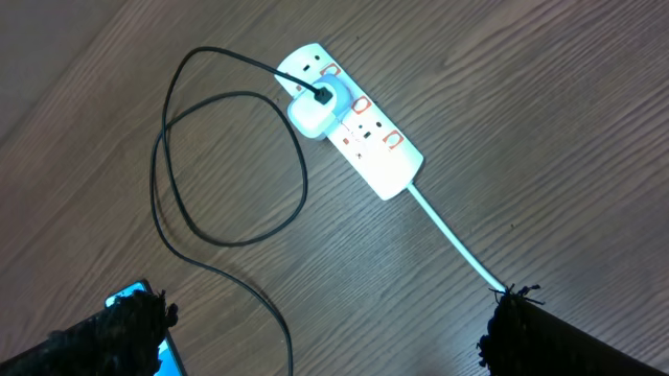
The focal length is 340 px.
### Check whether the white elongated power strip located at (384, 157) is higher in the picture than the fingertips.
Yes.

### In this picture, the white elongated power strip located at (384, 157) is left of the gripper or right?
From the hand's current position, the white elongated power strip located at (384, 157) is to the right.

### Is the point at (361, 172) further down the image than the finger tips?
No.

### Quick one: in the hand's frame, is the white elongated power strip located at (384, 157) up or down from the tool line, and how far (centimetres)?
The gripper's vertical error to the white elongated power strip located at (384, 157), expressed in its own frame, is 5.5 centimeters down.

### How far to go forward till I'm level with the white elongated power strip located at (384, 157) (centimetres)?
Counting only the direction the gripper points, the white elongated power strip located at (384, 157) is ahead of the jaw tips by 28.3 centimeters.

